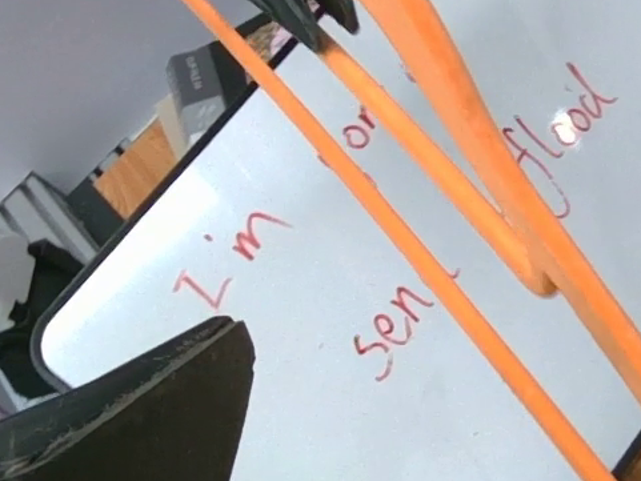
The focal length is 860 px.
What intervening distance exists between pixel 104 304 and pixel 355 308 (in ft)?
0.437

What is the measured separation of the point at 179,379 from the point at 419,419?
1.199ft

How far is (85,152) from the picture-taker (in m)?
0.957

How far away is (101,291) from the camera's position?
0.491 metres

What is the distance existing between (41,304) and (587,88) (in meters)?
0.384

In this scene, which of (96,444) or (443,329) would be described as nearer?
(96,444)

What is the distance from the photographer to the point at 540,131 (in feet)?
1.608

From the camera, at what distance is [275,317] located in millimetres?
484

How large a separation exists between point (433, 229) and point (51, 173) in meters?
0.579

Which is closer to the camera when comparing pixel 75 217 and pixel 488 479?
pixel 488 479

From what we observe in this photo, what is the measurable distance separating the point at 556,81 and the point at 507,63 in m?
0.031

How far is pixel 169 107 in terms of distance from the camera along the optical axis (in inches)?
33.94

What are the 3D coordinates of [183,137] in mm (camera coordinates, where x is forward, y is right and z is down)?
(828, -121, -95)

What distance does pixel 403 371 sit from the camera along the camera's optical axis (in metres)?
0.475

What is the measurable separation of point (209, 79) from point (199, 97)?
22 millimetres

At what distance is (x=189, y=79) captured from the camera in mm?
852

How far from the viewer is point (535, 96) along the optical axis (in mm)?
493

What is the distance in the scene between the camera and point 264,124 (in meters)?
0.500

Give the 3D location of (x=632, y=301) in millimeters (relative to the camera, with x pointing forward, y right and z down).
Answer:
(472, 179, 36)

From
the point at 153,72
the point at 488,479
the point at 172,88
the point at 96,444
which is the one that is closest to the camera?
the point at 96,444

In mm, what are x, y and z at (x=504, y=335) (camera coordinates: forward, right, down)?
(475, 104, 53)

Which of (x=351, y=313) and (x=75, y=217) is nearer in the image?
(x=351, y=313)

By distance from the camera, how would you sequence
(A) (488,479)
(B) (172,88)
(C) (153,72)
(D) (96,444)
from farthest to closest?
(C) (153,72) > (B) (172,88) > (A) (488,479) > (D) (96,444)
